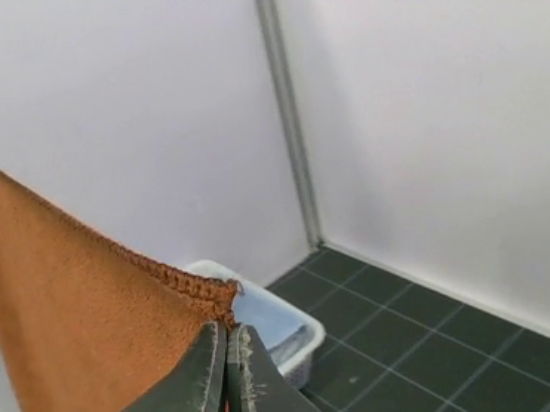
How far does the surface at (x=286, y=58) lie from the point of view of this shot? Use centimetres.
107 centimetres.

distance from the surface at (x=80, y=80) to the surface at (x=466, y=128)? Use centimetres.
About 57 centimetres, straight-line.

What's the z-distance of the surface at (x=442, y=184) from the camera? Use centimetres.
94 centimetres, roughly.

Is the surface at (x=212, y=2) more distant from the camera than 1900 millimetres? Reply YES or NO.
NO

